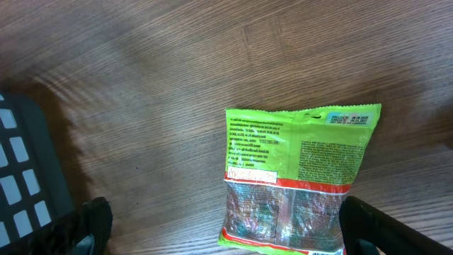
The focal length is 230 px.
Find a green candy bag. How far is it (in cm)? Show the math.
Position in the image: (297, 176)
Edges: (224, 174), (353, 181)
Apparent size = √((353 - 224)² + (181 - 174)²) = 129 px
Actual size ≈ 12.6 cm
Depth = focal length × actual size / apparent size = 230 × 12.6 / 129 = 22.5 cm
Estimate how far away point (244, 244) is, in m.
0.250
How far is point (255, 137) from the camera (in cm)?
22.6
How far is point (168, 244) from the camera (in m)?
0.285
